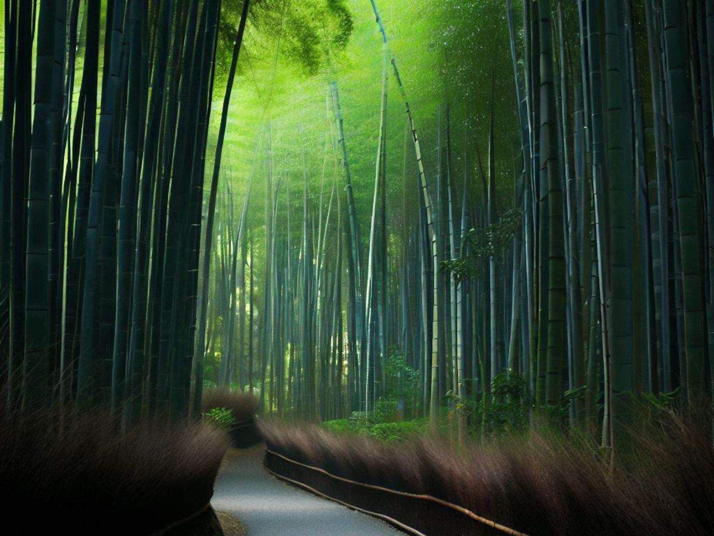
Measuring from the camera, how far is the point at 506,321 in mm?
8000

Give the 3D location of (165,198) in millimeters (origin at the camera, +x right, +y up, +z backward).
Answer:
(-1047, 382, -4137)

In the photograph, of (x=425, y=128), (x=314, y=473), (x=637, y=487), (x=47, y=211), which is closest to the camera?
(x=637, y=487)

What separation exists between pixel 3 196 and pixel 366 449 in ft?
10.6

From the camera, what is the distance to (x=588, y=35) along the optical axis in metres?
3.11

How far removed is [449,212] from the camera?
7.29 m

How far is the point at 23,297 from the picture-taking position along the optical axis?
275 centimetres

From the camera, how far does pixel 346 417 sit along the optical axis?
38.1 ft

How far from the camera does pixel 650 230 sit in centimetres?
404

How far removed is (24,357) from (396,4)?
6.99 m

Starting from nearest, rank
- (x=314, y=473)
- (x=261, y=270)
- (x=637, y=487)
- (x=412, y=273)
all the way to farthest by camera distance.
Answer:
(x=637, y=487) → (x=314, y=473) → (x=412, y=273) → (x=261, y=270)

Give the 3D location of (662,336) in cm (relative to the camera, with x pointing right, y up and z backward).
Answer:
(149, -33, -369)

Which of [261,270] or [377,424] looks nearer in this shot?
[377,424]

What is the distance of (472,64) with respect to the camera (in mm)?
7336

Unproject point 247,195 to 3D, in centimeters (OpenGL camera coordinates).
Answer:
(-172, 114, -1185)

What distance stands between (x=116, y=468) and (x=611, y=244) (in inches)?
74.5

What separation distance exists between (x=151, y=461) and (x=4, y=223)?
1069mm

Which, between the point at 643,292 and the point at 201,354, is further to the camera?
the point at 201,354

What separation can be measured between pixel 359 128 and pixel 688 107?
306 inches

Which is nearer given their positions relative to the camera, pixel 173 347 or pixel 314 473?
pixel 173 347

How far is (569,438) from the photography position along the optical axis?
10.7ft

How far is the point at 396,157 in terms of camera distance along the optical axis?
1015cm

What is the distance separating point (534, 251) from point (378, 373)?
615 cm
